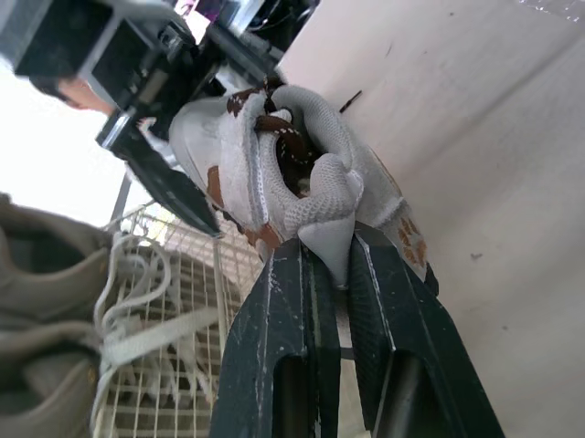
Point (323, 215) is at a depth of 0.078 m.
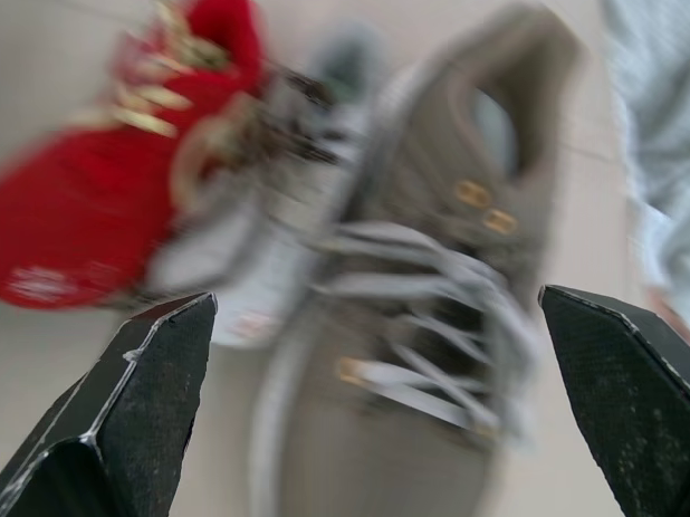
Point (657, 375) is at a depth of 0.064 m.
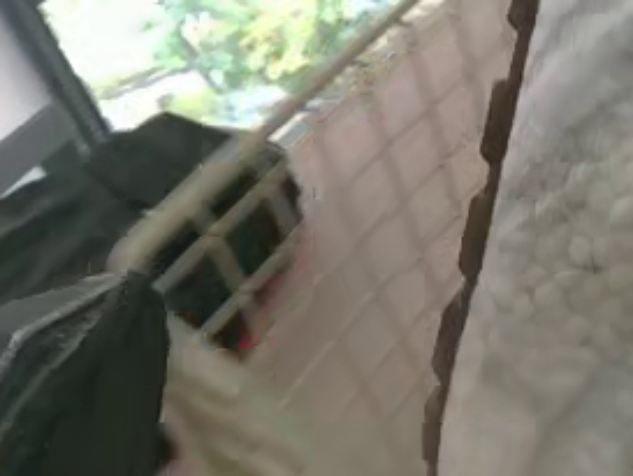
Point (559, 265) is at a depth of 0.097 m.
